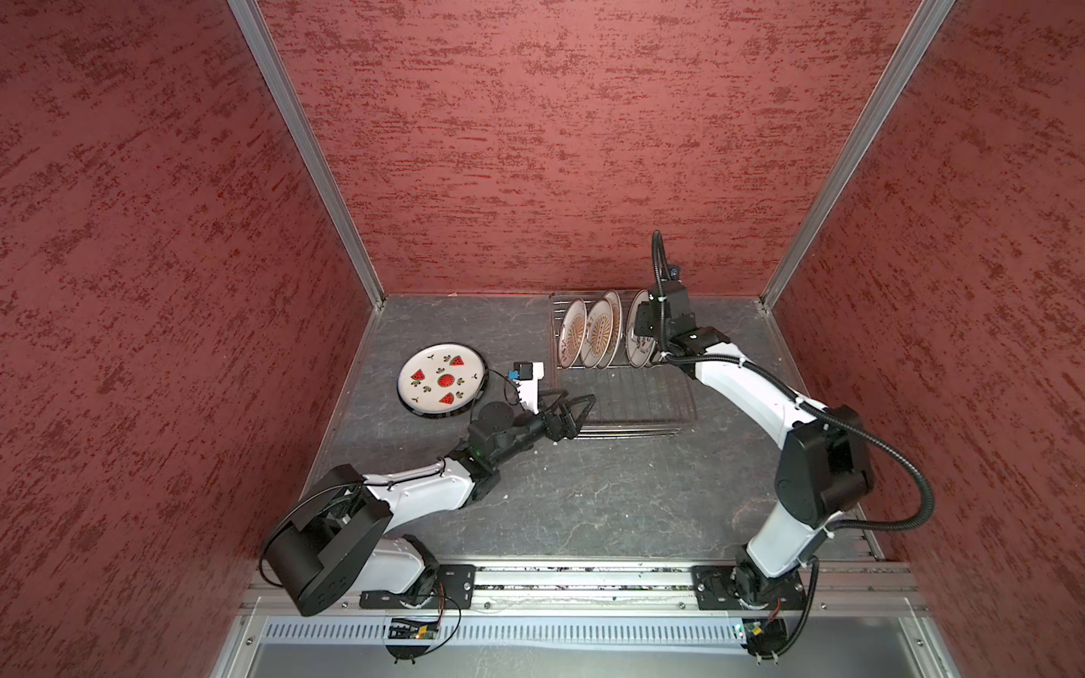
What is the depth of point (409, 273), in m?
1.223
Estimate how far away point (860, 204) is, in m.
0.924
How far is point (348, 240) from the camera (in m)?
1.093
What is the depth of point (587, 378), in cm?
105.5
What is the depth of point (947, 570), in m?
0.705
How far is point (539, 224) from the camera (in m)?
1.078
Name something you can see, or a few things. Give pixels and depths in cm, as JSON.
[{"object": "orange sunburst white plate", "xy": [571, 337], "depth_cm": 109.3}]
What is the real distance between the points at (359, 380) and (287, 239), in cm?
37.9
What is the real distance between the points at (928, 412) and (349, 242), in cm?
133.9
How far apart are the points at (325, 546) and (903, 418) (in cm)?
99.2
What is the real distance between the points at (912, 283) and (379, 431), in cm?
115.8
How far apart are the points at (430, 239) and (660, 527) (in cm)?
90.6
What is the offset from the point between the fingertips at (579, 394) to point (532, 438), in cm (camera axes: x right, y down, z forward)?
-8.7, 6.6, -7.7
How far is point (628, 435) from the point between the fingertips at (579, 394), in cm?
22.7
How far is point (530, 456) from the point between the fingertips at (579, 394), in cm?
23.1
